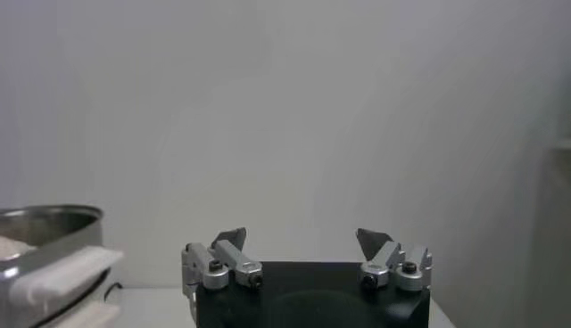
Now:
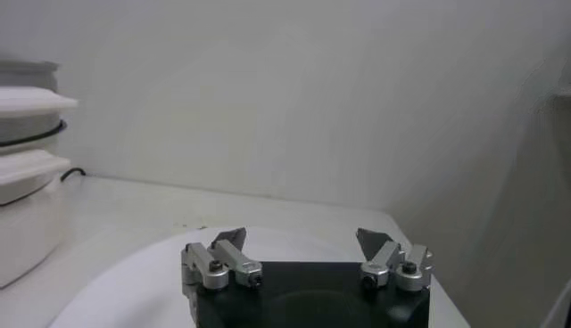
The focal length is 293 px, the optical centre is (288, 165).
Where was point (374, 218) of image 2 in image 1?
hidden
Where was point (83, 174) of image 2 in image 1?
[120, 287]
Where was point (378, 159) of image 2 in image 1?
[399, 233]
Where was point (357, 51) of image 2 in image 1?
[359, 139]
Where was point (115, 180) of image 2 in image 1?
[150, 290]
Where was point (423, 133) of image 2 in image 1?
[437, 202]
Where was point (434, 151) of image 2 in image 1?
[453, 217]
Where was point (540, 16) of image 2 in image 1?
[519, 83]
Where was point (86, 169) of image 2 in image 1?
[123, 282]
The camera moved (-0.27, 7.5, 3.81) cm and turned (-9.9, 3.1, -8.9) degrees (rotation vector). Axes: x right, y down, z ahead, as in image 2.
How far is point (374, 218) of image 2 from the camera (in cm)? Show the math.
Same point in image 1: hidden, so can't triangulate
Depth by eye ≈ 56.5 cm
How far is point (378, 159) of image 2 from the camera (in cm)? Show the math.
Same point in image 1: (399, 233)
Lens distortion: small
With the camera's turn undone = (399, 233) rotated by (9.9, -3.1, 8.9) degrees = (371, 195)
Shift in y = 195 − 159 = 36 px
Pixels from centre = 195 − 165 = 30 px
Depth = (focal length × move down − pixels from centre × move ahead) / shift = (293 × 7.5 − 30 × 3.81) / 36 = (2197.5 − 114.3) / 36 = 2083.2 / 36 = 57.9 cm
